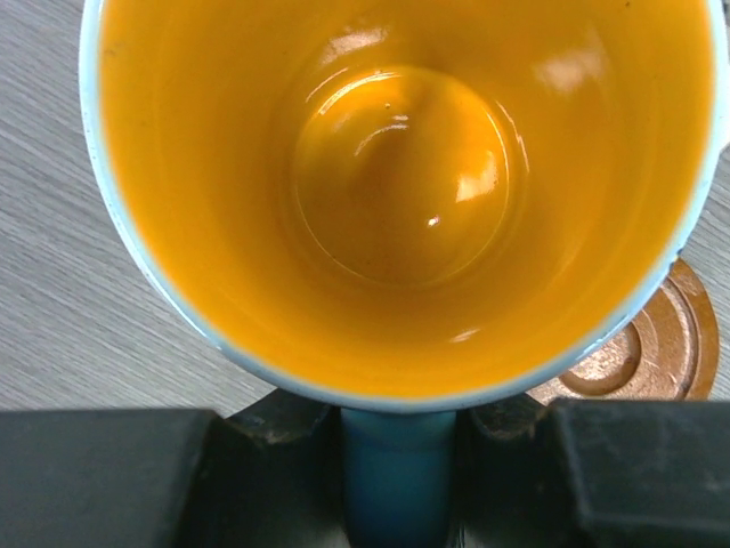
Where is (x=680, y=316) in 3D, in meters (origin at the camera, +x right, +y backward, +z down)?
(0.140, -0.205, 0.019)

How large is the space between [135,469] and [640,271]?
6.2 cm

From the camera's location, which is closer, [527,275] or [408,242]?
[527,275]

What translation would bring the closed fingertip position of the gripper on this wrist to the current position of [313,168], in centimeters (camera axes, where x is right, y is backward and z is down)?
(-2.6, 0.0, -5.0)

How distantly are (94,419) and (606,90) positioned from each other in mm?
88

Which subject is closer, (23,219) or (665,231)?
(665,231)

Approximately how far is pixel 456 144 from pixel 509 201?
2.3 centimetres

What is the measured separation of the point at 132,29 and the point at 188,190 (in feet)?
0.081

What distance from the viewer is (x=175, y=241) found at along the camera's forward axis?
2.93 inches

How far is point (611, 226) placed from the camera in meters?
0.077

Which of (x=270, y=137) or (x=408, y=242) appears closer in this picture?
(x=270, y=137)

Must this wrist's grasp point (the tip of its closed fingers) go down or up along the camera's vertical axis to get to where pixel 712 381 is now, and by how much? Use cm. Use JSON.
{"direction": "down", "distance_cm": 2.9}

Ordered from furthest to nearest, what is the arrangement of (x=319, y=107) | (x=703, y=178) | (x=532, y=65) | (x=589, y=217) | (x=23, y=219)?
(x=23, y=219) > (x=319, y=107) > (x=532, y=65) > (x=589, y=217) > (x=703, y=178)

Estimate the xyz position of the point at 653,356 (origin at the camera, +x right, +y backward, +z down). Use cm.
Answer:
(12.9, -20.8, 3.7)

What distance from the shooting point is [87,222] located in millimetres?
237

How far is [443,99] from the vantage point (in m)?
0.145

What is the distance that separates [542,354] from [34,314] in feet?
0.822

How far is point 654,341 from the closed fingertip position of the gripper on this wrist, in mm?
132

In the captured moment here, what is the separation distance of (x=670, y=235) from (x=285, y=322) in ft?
0.198

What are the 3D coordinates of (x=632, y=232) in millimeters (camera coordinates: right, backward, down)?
(40, -70, -6)

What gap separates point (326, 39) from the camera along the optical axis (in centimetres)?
12.2

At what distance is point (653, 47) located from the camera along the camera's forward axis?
6.9 cm

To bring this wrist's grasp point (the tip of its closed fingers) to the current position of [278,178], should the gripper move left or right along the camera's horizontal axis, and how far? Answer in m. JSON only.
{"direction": "left", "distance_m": 0.034}

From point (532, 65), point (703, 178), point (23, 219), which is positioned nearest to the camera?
point (703, 178)

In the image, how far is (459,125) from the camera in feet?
0.475

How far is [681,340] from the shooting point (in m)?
0.206

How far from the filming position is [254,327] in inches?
2.99
